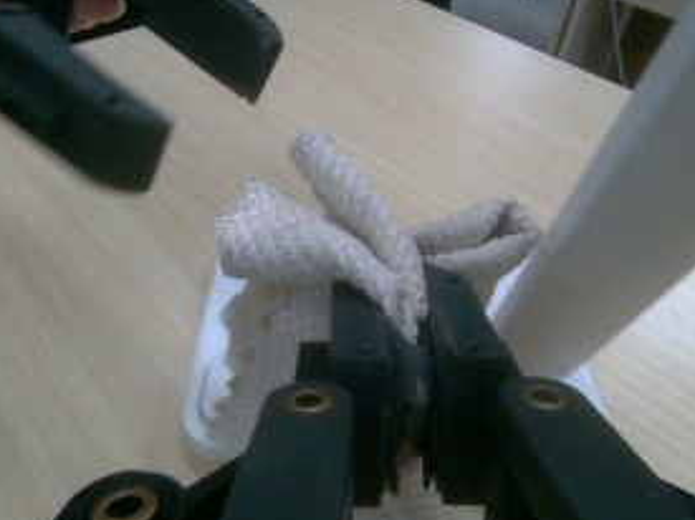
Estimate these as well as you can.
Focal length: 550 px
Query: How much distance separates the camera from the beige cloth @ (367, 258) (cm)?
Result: Approx. 9.0 cm
